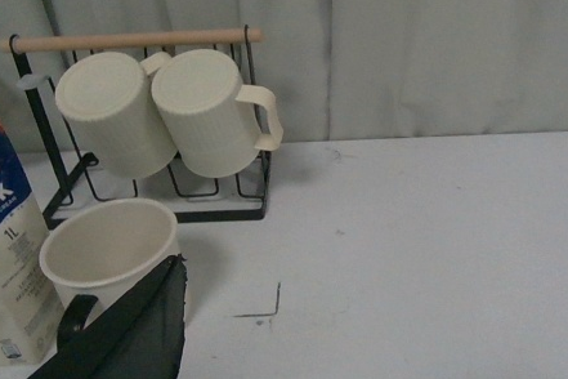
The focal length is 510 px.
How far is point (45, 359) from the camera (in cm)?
39.0
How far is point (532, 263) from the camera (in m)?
0.454
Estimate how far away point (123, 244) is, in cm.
41.8
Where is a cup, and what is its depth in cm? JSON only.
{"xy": [201, 97], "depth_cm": 41.7}
